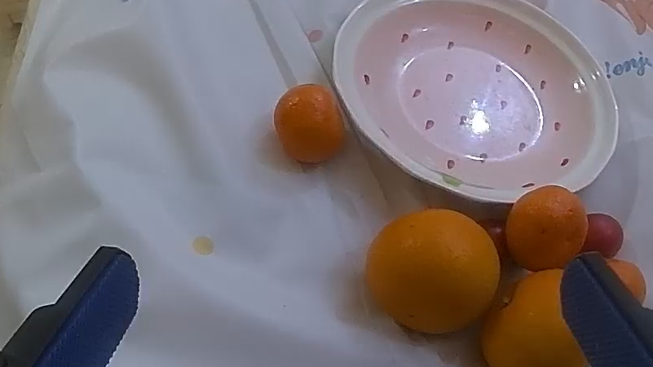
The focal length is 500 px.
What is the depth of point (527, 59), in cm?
37.0
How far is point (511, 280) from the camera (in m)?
0.241
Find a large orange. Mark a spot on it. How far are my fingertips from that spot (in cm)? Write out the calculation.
Where the fingertips would meet: pixel (346, 243), depth ≈ 13.1 cm
Large orange: pixel (433, 263), depth ≈ 21.2 cm
Forward = object depth - fingertip depth = 21.2 - 13.1 = 8.1 cm
Right of the fingertips ≈ 3.8 cm
Down from the fingertips ≈ 3.2 cm
Straight-line distance = √(forward² + right² + down²) = √(8.1² + 3.8² + 3.2²) = 9.5 cm
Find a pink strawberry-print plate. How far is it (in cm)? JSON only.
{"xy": [460, 78], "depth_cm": 35.3}
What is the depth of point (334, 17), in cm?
35.9
